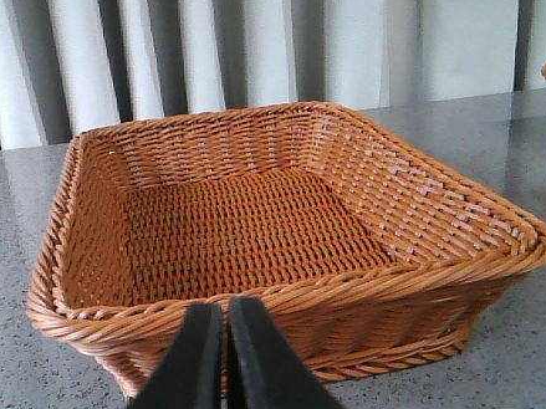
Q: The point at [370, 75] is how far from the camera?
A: around 30.4 inches
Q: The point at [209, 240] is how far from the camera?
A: around 16.8 inches
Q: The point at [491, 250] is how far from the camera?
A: around 12.5 inches
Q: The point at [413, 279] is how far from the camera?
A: around 10.0 inches
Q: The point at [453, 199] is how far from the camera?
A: around 14.0 inches
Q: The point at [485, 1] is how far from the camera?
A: around 30.5 inches
